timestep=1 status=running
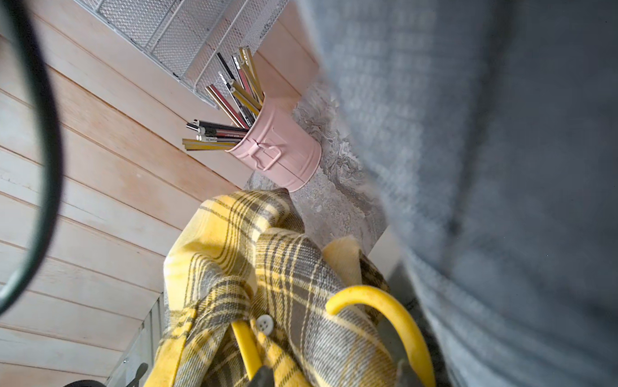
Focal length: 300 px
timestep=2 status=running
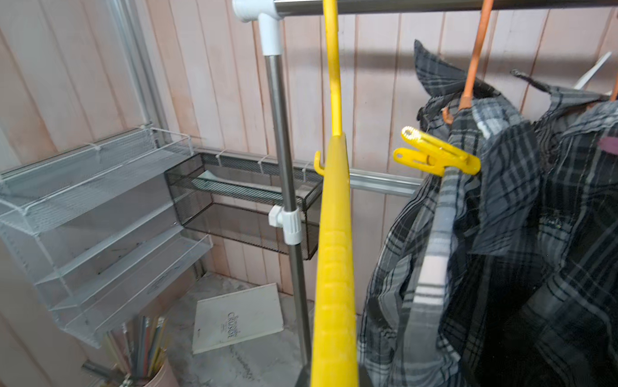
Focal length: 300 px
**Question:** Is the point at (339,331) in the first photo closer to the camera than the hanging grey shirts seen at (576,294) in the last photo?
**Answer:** yes

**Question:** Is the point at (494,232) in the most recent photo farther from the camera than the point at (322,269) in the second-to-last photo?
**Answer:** yes

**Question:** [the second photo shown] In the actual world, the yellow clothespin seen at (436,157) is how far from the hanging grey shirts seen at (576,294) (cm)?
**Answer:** about 15.6 cm

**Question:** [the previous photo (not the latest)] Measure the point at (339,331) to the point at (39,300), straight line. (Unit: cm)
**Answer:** about 70.9 cm

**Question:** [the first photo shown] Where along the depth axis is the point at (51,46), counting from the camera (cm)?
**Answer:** about 51.4 cm

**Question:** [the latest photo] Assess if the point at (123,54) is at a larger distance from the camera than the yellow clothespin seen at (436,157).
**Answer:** yes

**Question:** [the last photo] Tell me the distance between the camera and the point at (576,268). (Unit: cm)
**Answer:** about 21.3 cm

